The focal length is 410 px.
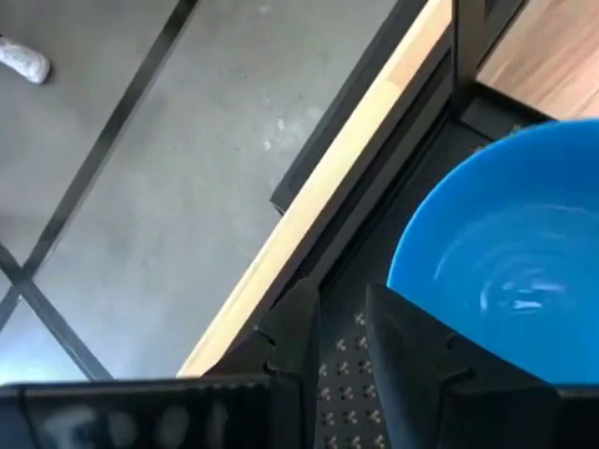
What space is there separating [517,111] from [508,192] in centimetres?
5.5

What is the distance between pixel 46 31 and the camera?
1609 mm

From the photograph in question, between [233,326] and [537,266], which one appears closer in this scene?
[537,266]

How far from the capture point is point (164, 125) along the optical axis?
4.377ft

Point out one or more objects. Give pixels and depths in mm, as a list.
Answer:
- bright blue bowl [555,250]: 151 mm

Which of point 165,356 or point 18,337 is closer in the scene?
point 165,356

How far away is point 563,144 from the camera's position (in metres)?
0.131

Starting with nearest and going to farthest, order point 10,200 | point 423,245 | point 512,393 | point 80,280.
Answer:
point 512,393 < point 423,245 < point 80,280 < point 10,200

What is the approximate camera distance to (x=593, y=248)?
14.7cm

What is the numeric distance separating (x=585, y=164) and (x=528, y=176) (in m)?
0.018

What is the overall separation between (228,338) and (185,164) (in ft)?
3.778

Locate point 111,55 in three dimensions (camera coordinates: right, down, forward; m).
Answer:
(-0.674, -0.607, 1.463)

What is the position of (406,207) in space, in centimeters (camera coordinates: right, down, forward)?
(5.0, -0.8, 18.7)

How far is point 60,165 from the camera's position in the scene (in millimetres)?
1490

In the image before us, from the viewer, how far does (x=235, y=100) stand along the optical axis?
48.99 inches

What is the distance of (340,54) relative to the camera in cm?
113.7

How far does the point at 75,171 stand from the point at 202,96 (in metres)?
0.566

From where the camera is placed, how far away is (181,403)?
36 millimetres
